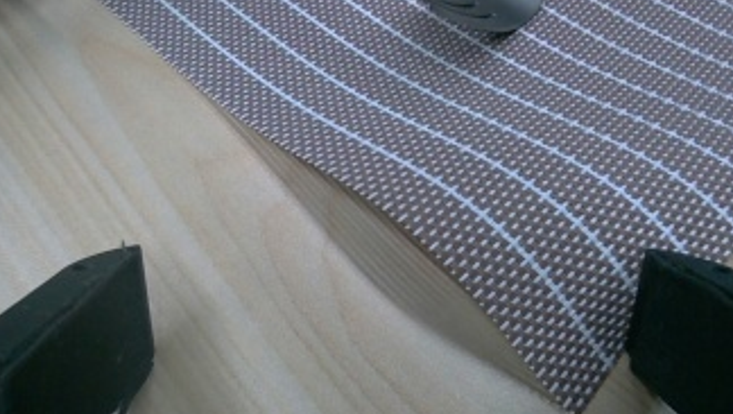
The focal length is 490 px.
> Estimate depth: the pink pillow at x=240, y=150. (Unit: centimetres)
I don't see any pink pillow in this image.
> Where in the image can you see a wood-grain tabletop?
x=91, y=164
